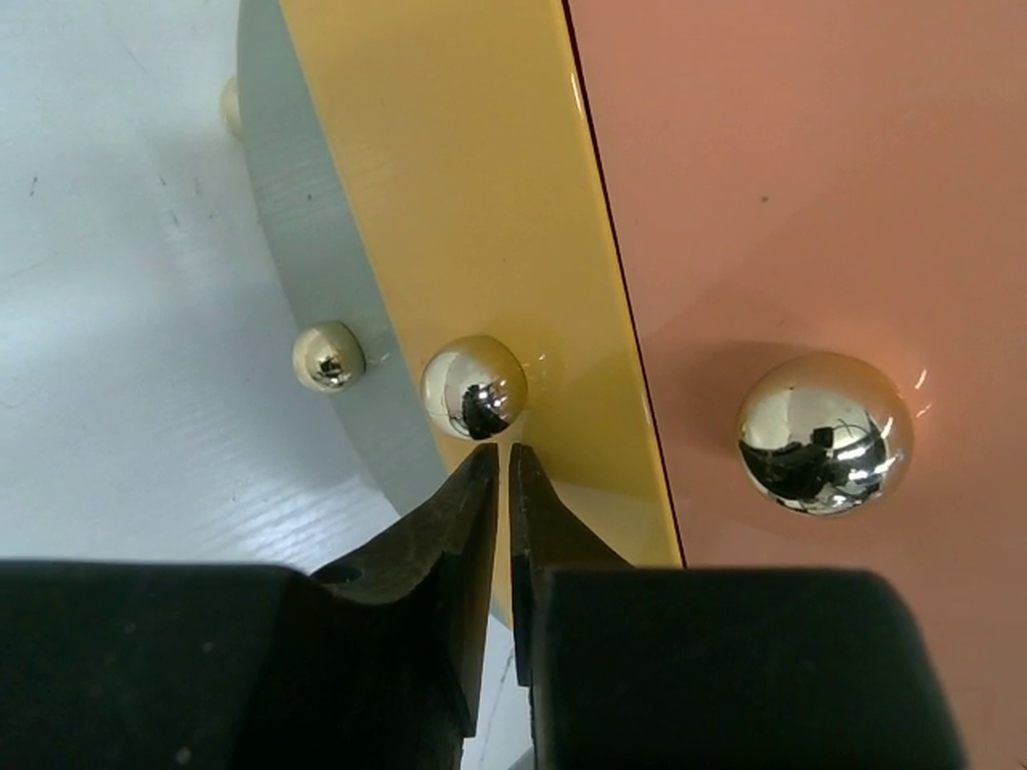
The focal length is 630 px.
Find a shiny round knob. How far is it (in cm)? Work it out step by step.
Pixel: (825, 425)
Endpoints: (747, 468), (901, 399)
Span in pixels = sqrt((901 - 747)^2 + (468 - 399)^2) = 169 px
True span ≈ 2.3 cm
Depth = focal length * true span / span in pixels = 630 * 2.3 / 169 = 8.6 cm
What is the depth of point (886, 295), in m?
0.083
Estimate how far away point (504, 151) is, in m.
0.113
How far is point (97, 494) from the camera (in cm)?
21.0
